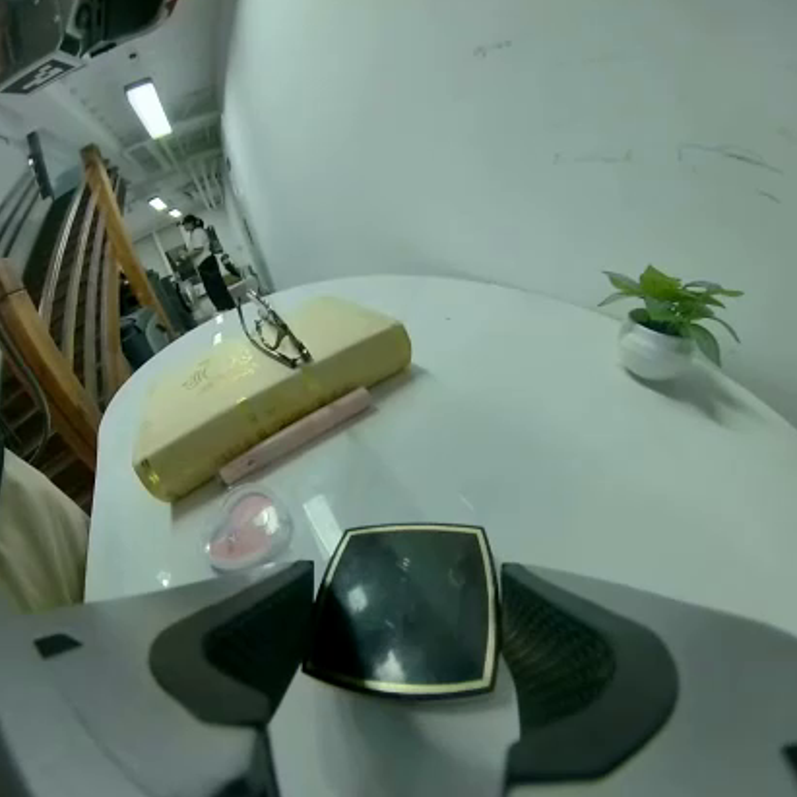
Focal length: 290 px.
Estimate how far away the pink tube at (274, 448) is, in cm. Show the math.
Real span ~ 12.8 cm
Edge pixels: (221, 478), (370, 395)
Span in pixels = sqrt((370 - 221)**2 + (478 - 395)**2) = 171 px
Depth = focal length * real span / span in pixels = 290 * 12.8 / 171 = 21.7 cm
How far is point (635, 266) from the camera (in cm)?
22.3
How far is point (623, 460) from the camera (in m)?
0.15
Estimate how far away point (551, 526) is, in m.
0.13
